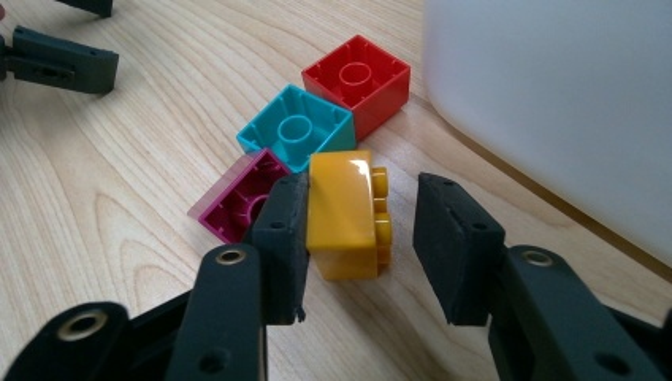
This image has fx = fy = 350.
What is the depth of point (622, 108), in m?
0.077
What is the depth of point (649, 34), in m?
0.065
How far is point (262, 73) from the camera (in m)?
0.178
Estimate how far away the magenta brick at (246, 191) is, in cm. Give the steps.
True size ~ 3.1 cm
Endpoints: (210, 230), (278, 159)
Apparent size = sqrt((278 - 210)**2 + (230 - 159)**2) = 98 px
Distance from the camera = focal length * true size / apparent size = 350 * 3.1 / 98 = 11.1 cm
